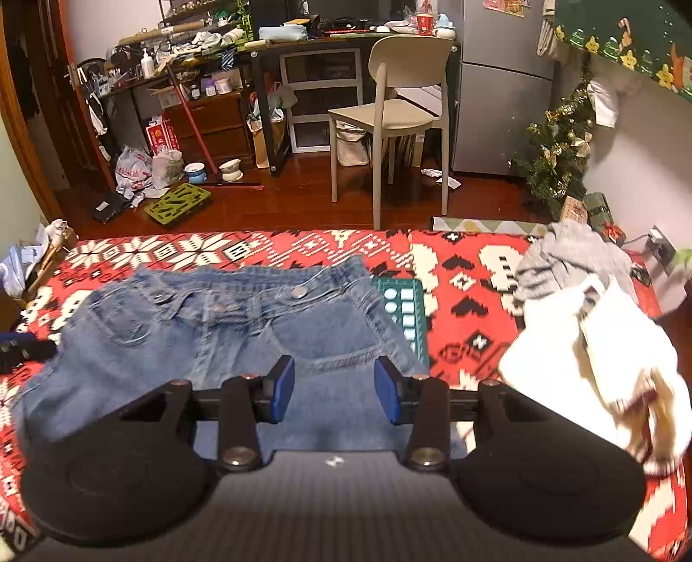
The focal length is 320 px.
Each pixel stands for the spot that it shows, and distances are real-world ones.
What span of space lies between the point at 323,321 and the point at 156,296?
205 millimetres

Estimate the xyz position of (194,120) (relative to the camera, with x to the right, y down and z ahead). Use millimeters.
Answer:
(-791, -935, 1541)

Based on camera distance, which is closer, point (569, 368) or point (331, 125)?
point (569, 368)

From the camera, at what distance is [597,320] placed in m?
0.224

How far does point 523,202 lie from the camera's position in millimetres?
1369

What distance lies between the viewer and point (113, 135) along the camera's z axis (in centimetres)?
162.8

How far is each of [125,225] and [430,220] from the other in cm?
159.0

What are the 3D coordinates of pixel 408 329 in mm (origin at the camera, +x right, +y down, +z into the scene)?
(77, 46, 321)

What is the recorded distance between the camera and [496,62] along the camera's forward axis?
107.2 cm

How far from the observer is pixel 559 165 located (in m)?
1.111

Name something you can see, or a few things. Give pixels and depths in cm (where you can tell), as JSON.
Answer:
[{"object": "white garment", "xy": [606, 359]}, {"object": "teal tray", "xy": [405, 311], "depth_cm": 33.7}, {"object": "beige chair", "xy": [389, 117]}]

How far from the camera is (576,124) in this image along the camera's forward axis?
94.7 centimetres

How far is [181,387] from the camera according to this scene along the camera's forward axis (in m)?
0.082

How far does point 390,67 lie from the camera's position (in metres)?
0.803

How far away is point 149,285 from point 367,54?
170.3cm

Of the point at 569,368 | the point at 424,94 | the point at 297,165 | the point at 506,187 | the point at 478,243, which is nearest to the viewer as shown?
the point at 569,368

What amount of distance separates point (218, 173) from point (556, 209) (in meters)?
1.783

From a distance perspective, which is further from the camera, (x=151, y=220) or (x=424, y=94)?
(x=151, y=220)
